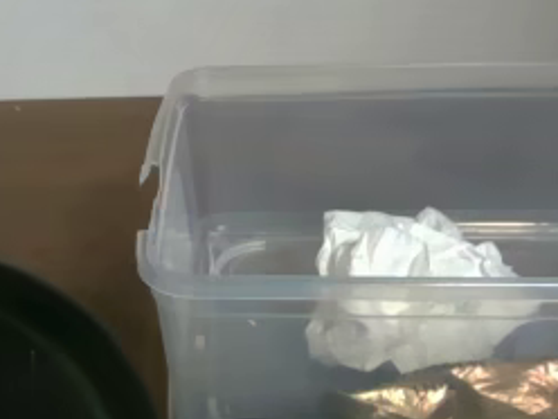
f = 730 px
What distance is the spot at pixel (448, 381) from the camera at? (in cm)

That's 26.7 cm.

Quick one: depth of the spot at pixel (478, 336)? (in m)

About 0.249 m.

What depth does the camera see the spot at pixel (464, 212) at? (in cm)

Roughly 43.8 cm.

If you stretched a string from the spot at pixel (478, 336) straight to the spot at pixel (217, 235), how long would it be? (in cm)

~20.0 cm

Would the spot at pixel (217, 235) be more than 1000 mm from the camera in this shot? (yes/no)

no

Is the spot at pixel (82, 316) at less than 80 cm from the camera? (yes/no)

yes

